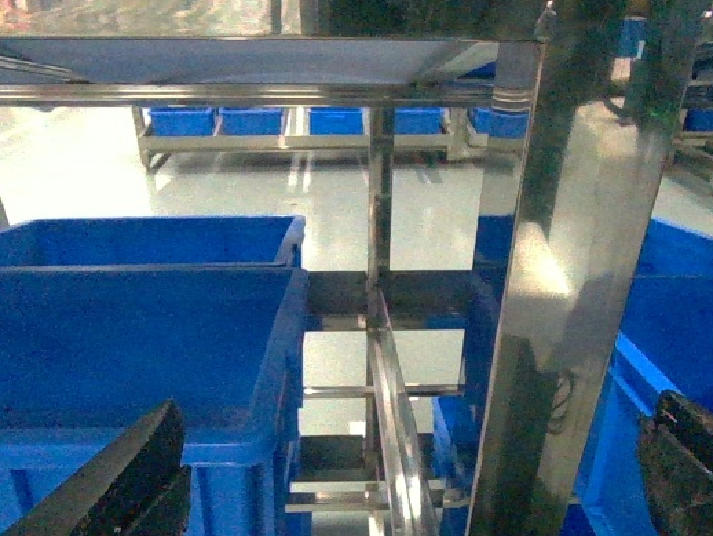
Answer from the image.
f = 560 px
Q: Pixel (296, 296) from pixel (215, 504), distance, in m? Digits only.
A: 0.236
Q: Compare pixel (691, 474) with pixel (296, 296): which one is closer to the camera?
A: pixel (691, 474)
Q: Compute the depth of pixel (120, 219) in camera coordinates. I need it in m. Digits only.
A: 0.960
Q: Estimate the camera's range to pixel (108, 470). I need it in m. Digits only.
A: 0.078
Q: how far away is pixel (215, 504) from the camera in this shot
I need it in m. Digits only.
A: 0.315
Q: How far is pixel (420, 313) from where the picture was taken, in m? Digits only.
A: 1.024
